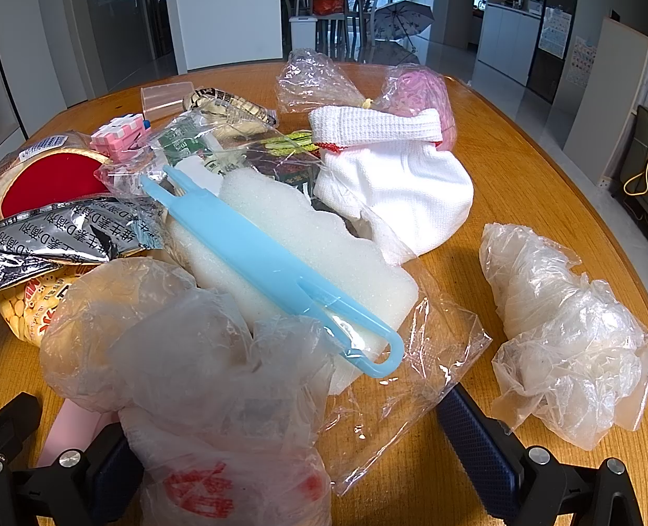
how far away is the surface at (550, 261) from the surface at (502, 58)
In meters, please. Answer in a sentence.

It comes to 4.212 m.

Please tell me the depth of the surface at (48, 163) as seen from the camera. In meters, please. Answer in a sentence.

It's 0.146 m away.

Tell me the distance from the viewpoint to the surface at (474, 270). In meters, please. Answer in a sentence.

I'd say 0.149 m.

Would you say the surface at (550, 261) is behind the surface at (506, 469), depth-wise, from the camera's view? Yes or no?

yes

